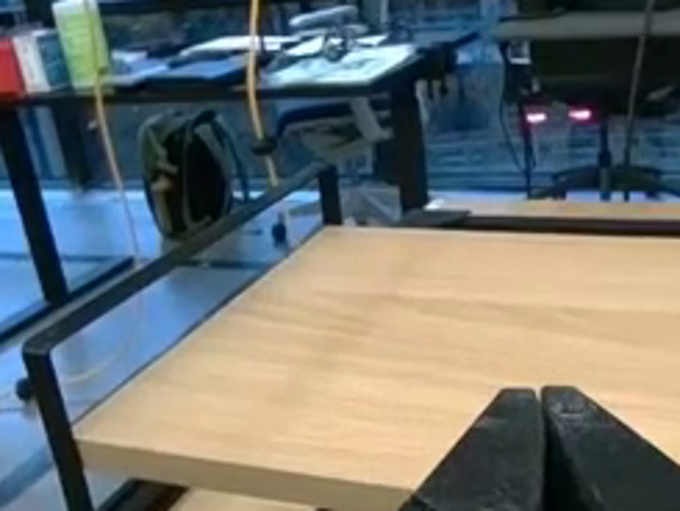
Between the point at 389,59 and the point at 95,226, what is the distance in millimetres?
1825

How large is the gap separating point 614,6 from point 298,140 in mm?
1906

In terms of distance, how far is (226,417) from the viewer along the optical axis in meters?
0.30

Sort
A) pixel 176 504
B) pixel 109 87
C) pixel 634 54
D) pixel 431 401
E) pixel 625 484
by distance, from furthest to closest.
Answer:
pixel 109 87
pixel 634 54
pixel 176 504
pixel 431 401
pixel 625 484

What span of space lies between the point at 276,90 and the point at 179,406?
1.82 metres

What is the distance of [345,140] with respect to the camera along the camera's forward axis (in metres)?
2.87

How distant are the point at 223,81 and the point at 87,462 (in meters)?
1.89

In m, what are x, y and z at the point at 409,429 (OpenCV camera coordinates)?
(0.022, 0.053, 0.274)

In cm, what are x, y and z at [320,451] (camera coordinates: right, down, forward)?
(-0.5, 5.9, 27.0)

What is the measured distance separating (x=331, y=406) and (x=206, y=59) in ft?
7.18

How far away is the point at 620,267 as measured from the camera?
1.195 ft

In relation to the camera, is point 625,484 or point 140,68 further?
point 140,68

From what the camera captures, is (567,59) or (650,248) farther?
(567,59)

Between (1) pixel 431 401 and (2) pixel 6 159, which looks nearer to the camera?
(1) pixel 431 401

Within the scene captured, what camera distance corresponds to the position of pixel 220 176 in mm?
3255

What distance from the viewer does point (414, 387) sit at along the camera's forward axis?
0.30 meters

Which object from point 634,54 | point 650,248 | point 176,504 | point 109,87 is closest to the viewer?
point 650,248

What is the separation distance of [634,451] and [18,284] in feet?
11.65

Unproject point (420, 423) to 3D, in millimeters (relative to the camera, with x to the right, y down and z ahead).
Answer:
(25, 52, 277)

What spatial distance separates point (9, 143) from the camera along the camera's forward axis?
284.6 centimetres

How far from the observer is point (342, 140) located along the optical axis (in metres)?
2.87

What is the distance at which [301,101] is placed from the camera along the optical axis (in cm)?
209.7

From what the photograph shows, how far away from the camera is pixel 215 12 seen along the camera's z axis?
11.534 ft
